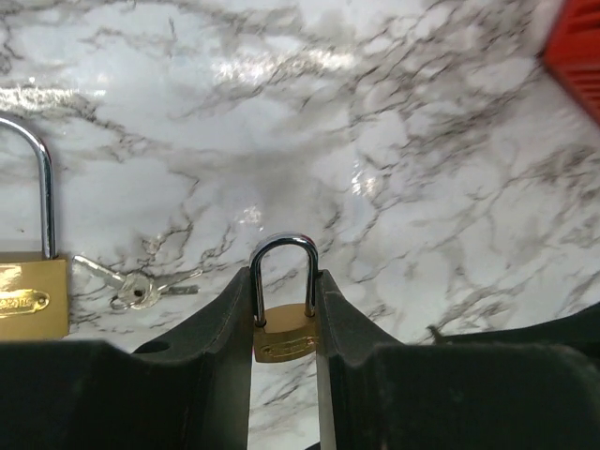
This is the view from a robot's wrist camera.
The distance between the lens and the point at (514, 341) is 14.9 cm.
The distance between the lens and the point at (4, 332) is 18.2 cm.
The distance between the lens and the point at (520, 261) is 37.8 cm.
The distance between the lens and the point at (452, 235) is 32.3 cm.
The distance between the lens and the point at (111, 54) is 18.2 cm.
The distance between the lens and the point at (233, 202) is 23.0 cm.
